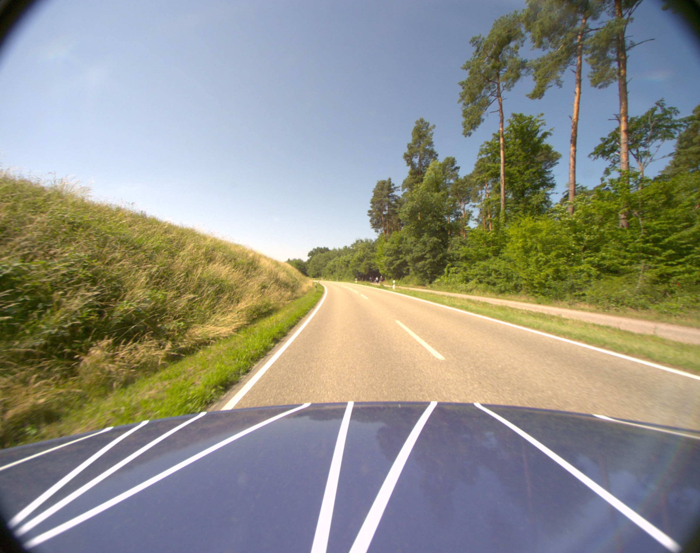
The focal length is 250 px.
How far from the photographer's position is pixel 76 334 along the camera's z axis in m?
4.53

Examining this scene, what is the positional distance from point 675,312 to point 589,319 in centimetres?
351

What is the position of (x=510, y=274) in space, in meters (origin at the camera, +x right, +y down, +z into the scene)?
(12.63, -0.38, 19.55)

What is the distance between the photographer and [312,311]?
12306 mm

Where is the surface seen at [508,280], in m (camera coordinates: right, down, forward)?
(12.56, 0.10, 19.63)

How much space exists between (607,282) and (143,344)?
2315 centimetres

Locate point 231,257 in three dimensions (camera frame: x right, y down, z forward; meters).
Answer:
(-7.96, -1.45, 16.31)

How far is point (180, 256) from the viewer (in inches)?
375

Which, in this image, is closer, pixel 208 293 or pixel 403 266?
pixel 208 293

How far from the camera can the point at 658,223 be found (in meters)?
13.1

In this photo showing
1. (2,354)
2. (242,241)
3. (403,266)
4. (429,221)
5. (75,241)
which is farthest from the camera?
(403,266)

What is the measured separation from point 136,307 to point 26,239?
2.67m

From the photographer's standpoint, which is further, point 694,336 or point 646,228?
point 646,228

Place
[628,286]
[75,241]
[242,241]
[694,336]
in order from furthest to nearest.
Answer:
[242,241]
[628,286]
[694,336]
[75,241]

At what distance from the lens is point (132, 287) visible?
21.3 feet

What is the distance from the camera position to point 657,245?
12.9 meters

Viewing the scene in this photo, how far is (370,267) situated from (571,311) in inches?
2452

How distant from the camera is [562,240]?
1713 cm

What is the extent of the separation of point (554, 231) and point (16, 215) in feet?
76.0

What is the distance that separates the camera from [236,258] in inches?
696

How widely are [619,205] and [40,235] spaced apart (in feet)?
79.1

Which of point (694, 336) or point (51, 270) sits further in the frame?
point (694, 336)

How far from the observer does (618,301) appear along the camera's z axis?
11917 mm
